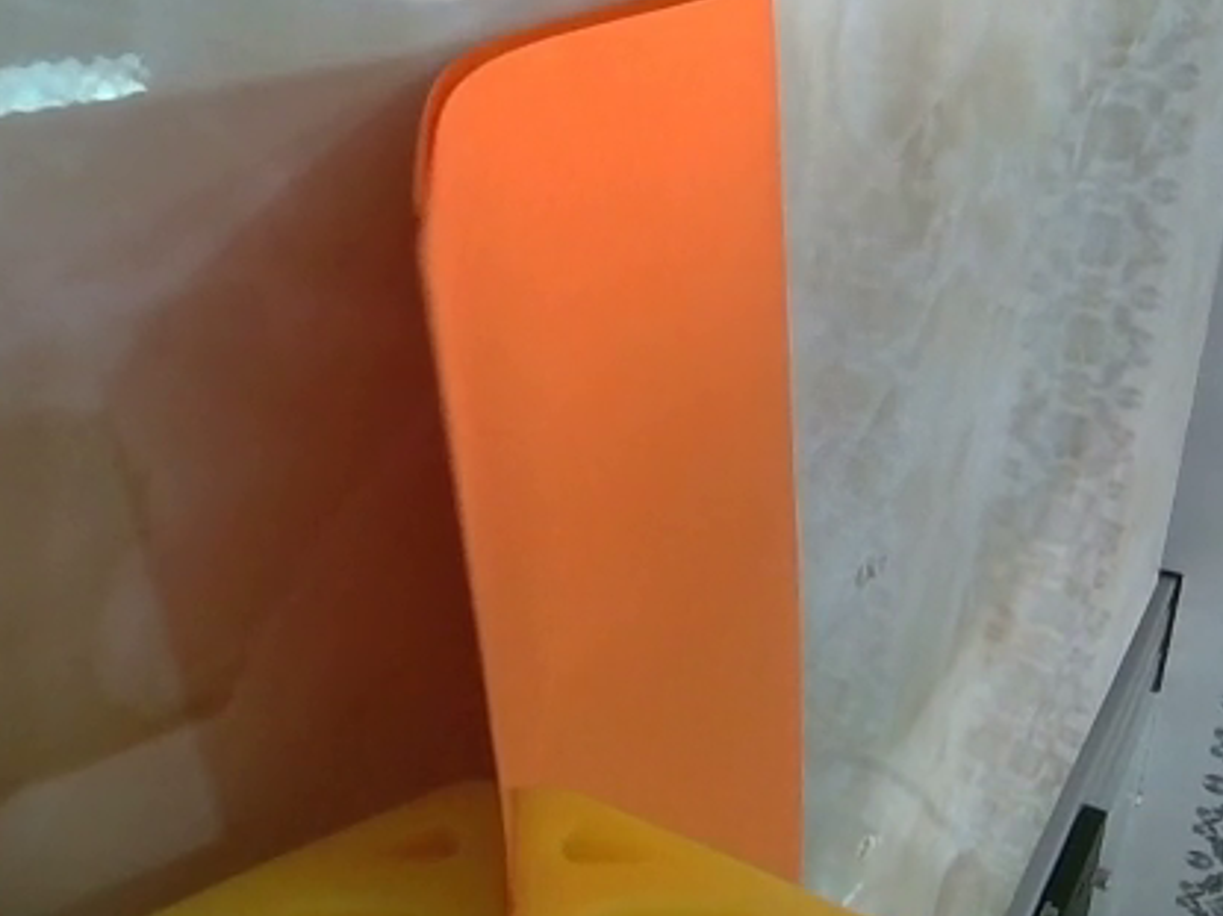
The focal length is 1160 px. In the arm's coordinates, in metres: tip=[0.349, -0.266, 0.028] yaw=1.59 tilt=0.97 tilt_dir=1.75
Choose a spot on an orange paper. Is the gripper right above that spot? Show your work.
Orange paper: at (611, 416)
Spot straight below the gripper: (407, 796)
Gap right in the image ~ 0.029 m
Gap up in the image ~ 0.027 m
Image right, in the arm's axes = (cos(yaw), sin(yaw)) = (cos(1.59), sin(1.59)) = (-0.019, 1.000)
Image up, in the arm's axes = (-sin(yaw), cos(yaw)) = (-1.000, -0.019)
Move = gap right * image right + gap up * image up = 0.029 * (-0.019, 1.000) + 0.027 * (-1.000, -0.019) = (-0.028, 0.028) m
Goal = tip + move = (0.349, -0.266) + (-0.028, 0.028) = (0.321, -0.238) m
Length of the move = sqrt((-0.028)**2 + 0.028**2) = 0.040 m
Lined up (within 0.02 m)? 0.040 >= 0.02, so no
